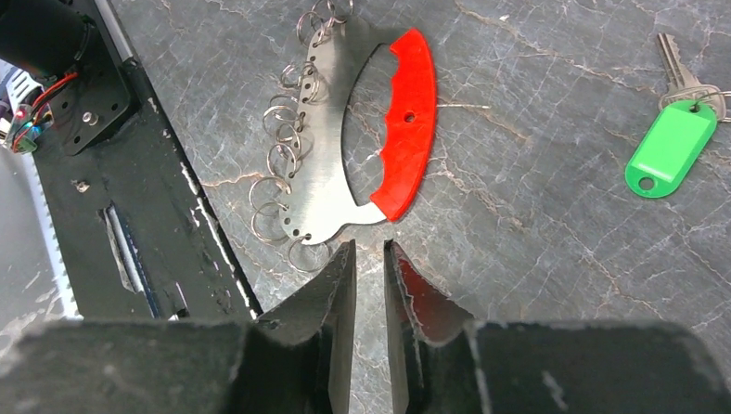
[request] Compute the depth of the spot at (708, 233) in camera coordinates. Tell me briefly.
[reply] Maybe 169 mm.
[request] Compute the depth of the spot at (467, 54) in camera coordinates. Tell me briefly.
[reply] Maybe 228 mm.
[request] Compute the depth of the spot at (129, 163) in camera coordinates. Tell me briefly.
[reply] Maybe 295 mm.
